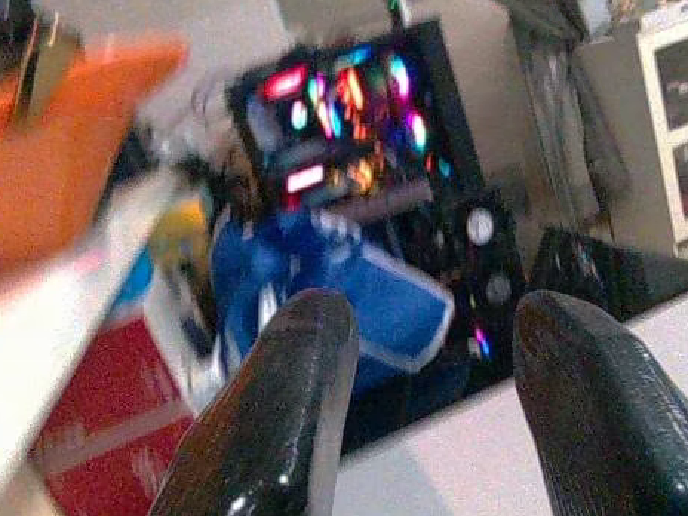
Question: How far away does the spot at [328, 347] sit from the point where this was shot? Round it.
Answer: 0.08 meters.

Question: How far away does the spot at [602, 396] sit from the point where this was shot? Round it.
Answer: 0.07 meters.

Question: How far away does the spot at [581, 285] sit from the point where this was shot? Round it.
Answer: 0.87 meters.

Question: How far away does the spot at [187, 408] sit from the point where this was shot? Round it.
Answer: 0.60 meters.

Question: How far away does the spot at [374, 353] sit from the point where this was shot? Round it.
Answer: 0.73 meters.

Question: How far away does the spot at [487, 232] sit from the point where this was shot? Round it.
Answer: 0.96 meters.

